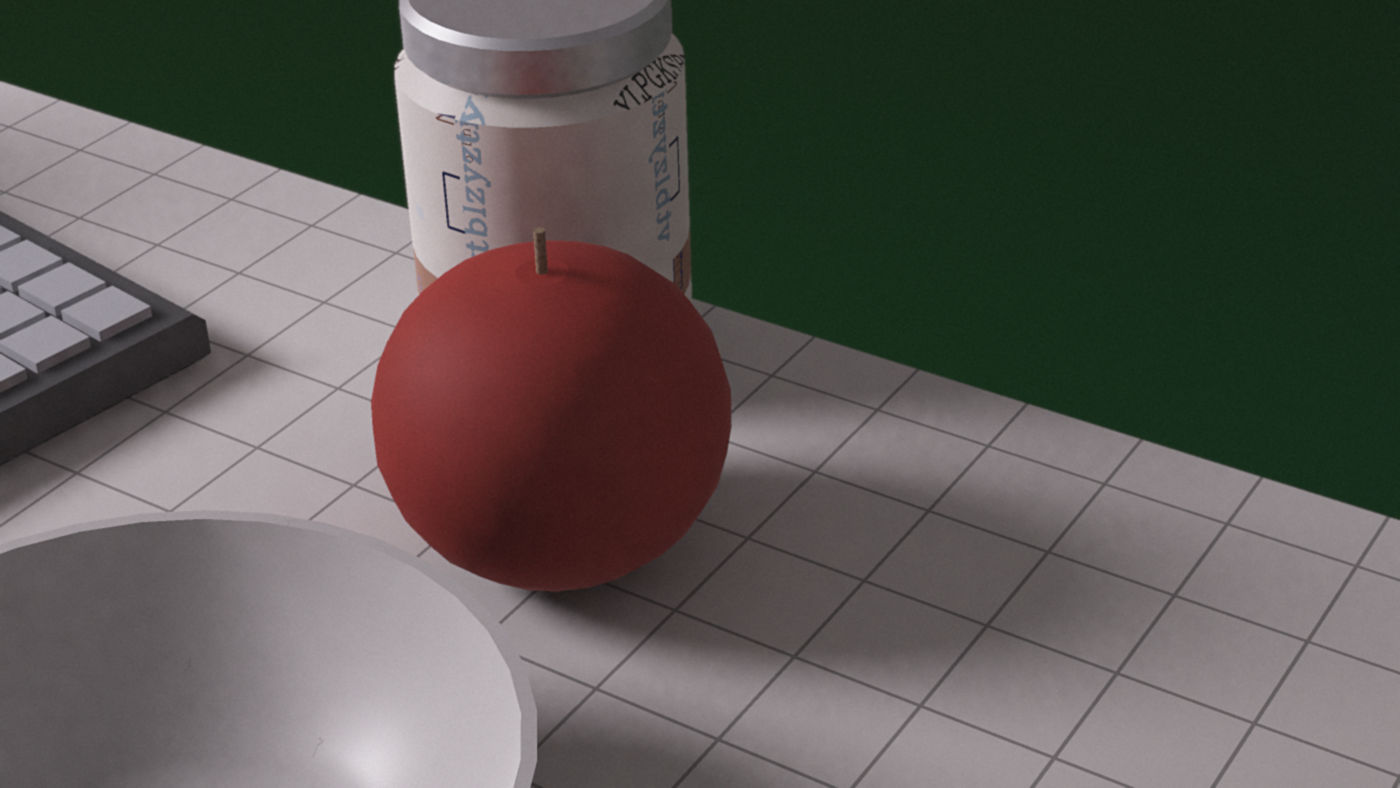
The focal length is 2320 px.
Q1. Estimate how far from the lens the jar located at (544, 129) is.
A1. 21.1 inches

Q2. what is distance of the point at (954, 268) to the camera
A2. 97.7 inches

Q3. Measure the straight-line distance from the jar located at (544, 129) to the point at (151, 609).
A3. 5.6 inches

